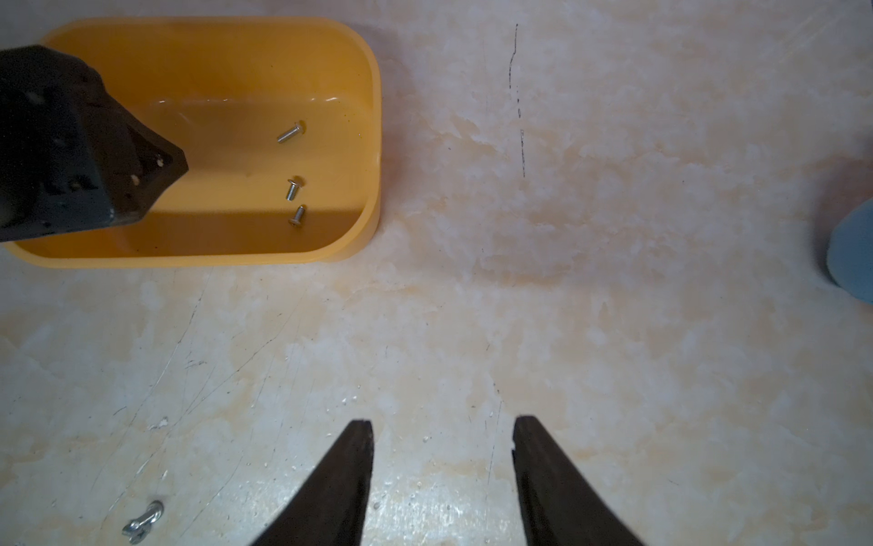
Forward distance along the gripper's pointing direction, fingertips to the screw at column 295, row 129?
22.6 centimetres ahead.
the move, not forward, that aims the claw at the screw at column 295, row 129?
You'd go 12.7 centimetres left and 7.0 centimetres up.
